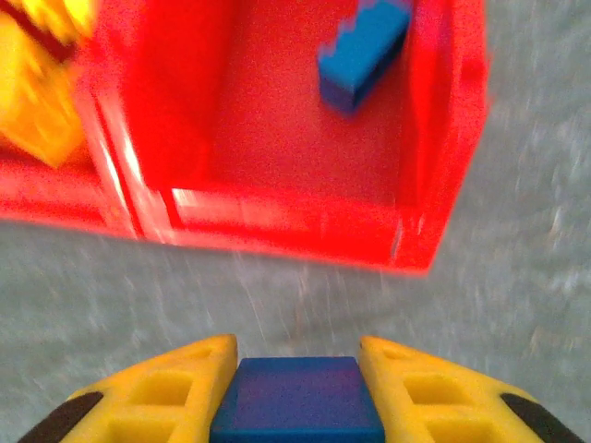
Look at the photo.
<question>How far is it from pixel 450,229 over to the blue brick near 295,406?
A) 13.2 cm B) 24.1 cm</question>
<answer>A</answer>
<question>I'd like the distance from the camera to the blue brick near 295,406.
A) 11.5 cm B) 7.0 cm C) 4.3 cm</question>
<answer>B</answer>
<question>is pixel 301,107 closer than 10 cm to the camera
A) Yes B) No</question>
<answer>B</answer>
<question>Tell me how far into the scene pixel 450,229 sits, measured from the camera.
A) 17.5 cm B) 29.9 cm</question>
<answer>A</answer>
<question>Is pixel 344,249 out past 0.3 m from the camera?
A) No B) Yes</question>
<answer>A</answer>
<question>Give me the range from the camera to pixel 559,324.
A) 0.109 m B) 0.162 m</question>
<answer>B</answer>
